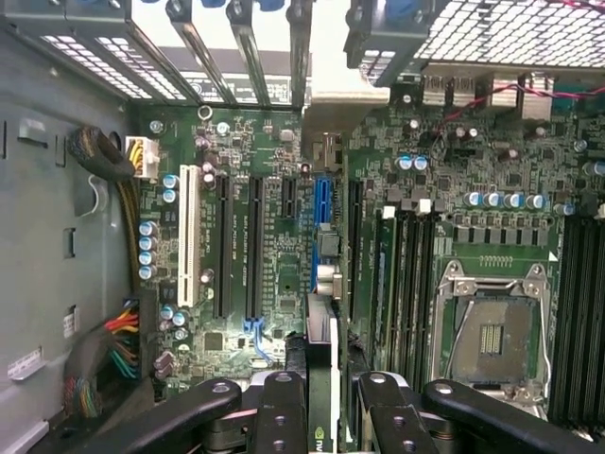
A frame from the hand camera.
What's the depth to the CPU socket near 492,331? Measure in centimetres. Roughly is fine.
24
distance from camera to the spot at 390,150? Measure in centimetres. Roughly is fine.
24
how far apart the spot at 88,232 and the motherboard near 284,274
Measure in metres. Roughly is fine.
0.11
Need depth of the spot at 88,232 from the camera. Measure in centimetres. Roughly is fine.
19
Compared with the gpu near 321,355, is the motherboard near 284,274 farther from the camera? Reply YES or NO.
YES
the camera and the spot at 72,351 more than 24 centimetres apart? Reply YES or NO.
NO
